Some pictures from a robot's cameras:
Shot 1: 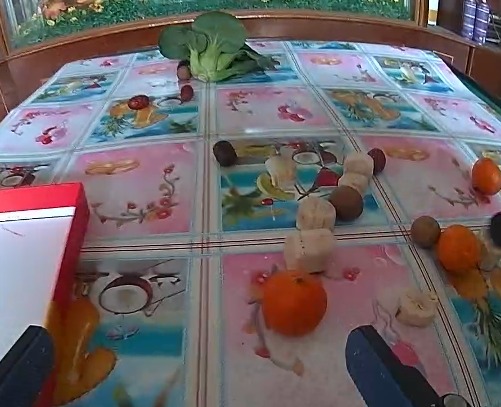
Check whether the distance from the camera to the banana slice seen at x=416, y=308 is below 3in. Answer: No.
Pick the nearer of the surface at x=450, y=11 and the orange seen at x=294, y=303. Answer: That's the orange seen at x=294, y=303.
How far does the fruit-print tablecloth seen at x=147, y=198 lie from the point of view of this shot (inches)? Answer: 10.5in.
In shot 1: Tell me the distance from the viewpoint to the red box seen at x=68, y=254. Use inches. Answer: It's roughly 7.4in from the lens.
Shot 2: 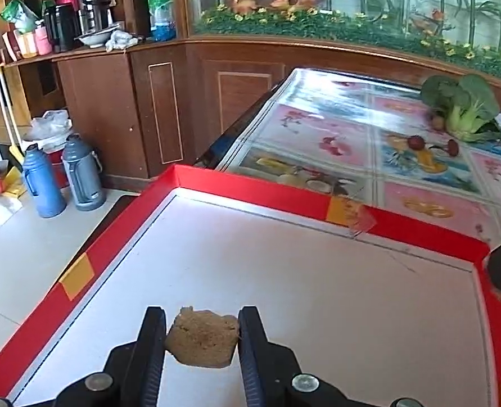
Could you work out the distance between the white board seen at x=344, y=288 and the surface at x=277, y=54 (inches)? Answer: I get 48.3in.
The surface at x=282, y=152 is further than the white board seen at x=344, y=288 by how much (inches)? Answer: The gap is 6.2in.
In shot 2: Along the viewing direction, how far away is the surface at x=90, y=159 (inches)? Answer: That's 56.9in.
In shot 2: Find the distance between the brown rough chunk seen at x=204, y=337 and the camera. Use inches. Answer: I'd estimate 4.3in.
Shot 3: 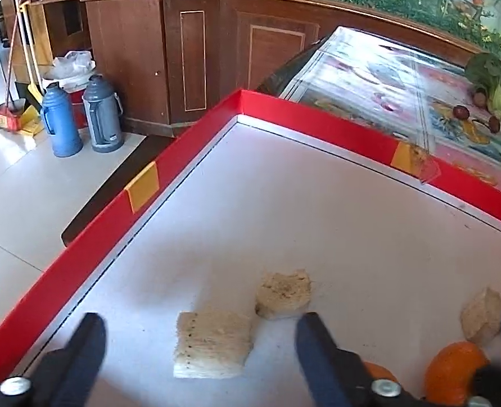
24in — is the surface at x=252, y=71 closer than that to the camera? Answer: No.
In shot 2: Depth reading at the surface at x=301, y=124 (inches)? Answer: It's 17.1in away.
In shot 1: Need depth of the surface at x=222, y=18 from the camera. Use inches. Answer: It's about 17.5in away.
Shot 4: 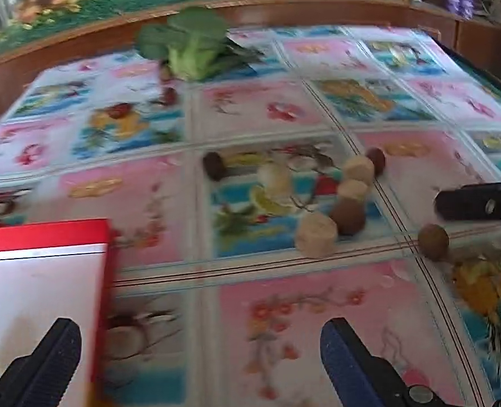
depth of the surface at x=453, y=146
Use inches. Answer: Close to 12.4in.
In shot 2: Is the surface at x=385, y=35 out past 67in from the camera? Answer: No.
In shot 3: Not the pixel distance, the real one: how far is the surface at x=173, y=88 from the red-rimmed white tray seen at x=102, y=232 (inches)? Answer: Around 57.0in, point to point.
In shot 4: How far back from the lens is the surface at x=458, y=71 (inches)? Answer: 19.5in or so.
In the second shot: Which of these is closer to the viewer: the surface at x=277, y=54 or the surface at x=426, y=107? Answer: The surface at x=426, y=107 is in front.
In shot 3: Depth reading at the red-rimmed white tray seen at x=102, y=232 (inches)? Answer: 5.7in from the camera.
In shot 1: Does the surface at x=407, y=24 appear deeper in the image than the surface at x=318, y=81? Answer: Yes.
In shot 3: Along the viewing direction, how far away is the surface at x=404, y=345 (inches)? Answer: Looks like 5.6in.
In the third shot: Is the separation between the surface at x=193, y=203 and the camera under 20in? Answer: Yes.
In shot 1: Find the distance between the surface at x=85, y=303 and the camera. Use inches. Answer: About 7.3in.
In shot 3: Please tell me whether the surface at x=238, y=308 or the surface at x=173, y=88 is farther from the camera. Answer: It's the surface at x=173, y=88.
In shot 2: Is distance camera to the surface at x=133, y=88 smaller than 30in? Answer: No.
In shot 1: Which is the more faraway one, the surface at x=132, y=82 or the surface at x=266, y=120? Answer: I'd go with the surface at x=132, y=82.
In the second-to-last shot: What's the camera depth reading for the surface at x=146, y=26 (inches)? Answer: That's 49.6in.
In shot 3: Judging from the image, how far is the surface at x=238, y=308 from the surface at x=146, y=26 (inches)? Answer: It's about 56.0in.
